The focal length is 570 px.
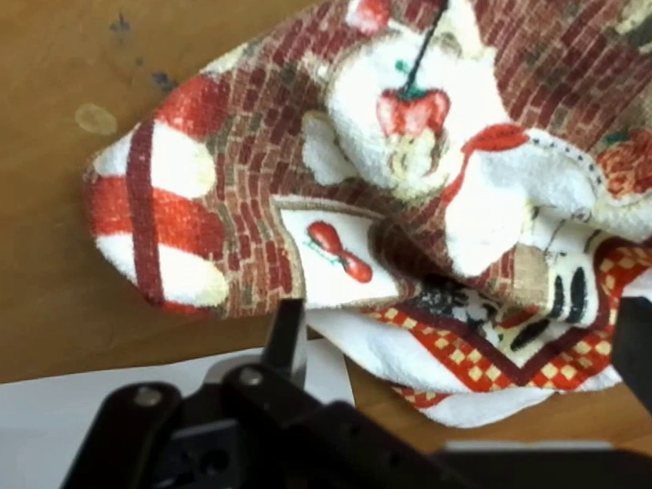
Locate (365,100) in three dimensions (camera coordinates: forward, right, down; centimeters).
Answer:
(20.8, 1.4, -5.2)

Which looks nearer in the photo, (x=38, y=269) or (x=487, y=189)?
(x=487, y=189)

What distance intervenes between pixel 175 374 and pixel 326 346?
0.10 metres

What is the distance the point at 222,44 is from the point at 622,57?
0.15 metres

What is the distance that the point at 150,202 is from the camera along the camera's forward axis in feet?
0.71

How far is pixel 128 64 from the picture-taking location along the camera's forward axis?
24.3cm

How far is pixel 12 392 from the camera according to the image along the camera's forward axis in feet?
1.18

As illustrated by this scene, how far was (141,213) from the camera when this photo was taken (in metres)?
0.22

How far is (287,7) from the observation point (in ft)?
0.75

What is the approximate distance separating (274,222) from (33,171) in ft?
0.40

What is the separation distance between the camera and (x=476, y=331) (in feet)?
0.99

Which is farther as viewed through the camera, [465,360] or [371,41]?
[465,360]

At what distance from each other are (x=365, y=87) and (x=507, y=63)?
5.7cm

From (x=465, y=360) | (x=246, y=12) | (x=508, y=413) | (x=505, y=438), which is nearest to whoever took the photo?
(x=246, y=12)

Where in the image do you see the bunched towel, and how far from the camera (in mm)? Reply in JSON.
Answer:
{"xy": [461, 186], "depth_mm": 229}

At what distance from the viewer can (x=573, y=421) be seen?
0.40m

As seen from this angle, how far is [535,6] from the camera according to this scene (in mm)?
207

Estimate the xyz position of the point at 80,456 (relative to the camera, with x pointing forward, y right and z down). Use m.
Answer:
(0.094, -0.039, 0.034)
